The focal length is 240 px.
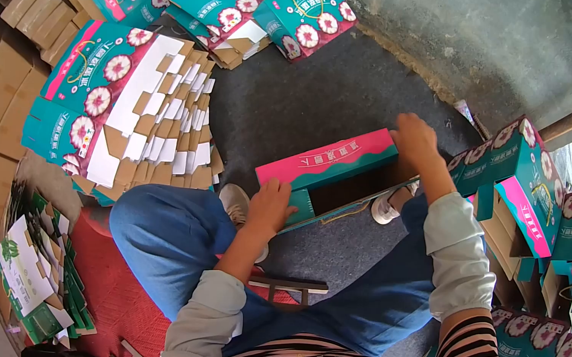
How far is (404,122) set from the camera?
38.6 cm

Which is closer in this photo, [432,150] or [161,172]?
[432,150]

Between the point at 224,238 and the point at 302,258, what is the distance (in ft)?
1.030

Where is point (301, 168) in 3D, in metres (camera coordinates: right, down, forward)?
(0.033, -0.021, 0.495)

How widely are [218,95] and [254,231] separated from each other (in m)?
0.621

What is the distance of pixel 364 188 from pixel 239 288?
0.569 m

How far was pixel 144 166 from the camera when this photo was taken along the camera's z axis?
1.797 ft

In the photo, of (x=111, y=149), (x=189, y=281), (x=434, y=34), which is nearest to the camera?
(x=189, y=281)

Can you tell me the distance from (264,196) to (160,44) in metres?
0.556

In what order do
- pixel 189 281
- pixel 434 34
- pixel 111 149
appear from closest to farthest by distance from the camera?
pixel 189 281 < pixel 111 149 < pixel 434 34

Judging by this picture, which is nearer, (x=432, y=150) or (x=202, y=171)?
(x=432, y=150)

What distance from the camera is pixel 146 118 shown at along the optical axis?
530mm

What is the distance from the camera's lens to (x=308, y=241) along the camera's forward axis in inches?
28.06

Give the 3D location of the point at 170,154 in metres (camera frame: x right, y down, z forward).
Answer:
(-0.317, -0.066, 0.583)

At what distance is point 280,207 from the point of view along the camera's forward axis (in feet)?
1.376

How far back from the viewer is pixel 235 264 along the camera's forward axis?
34.3 cm

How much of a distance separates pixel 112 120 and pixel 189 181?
28.9cm

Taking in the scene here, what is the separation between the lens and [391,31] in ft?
2.625

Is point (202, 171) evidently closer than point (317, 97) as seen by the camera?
Yes

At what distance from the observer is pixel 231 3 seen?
2.318 ft

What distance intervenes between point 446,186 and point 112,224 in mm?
500

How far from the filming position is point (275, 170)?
492 mm

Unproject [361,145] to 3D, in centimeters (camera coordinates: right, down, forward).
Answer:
(17.2, -7.5, 51.3)
